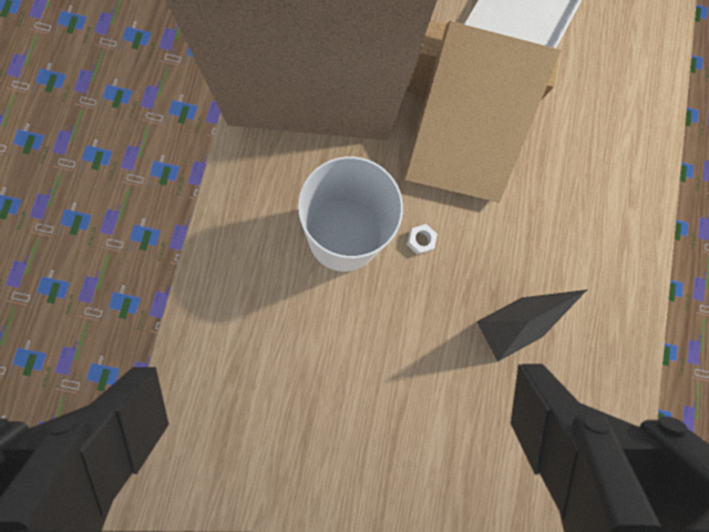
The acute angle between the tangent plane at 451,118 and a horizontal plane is 34°.
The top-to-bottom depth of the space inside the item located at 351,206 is 9.8 cm.
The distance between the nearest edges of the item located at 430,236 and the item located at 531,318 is 8.6 cm.
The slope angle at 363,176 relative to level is 88°.
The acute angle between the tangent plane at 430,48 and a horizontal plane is 1°.
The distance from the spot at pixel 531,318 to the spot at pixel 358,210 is 19.2 cm.
